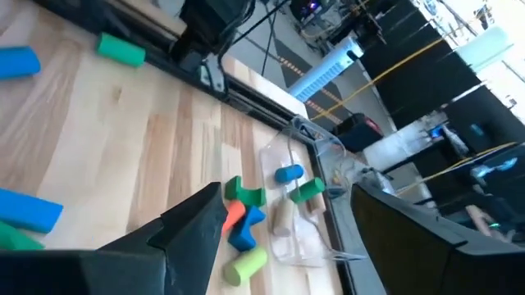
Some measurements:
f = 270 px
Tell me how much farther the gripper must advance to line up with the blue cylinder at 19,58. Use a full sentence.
The axial distance from the jaws to the blue cylinder at 19,58 is 20.0 centimetres.
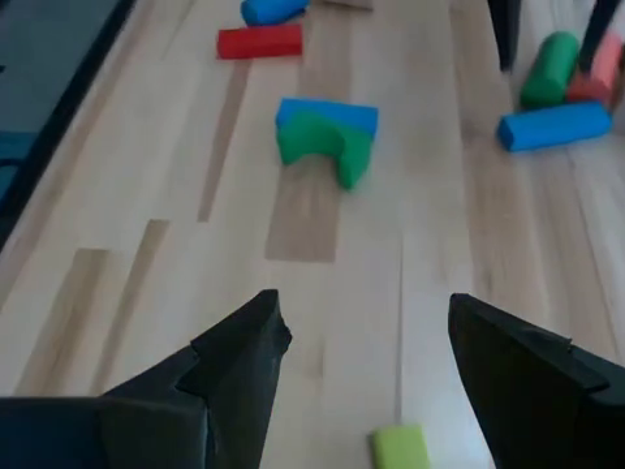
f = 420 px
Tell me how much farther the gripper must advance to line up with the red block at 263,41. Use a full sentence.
The axial distance from the jaws to the red block at 263,41 is 31.3 centimetres.
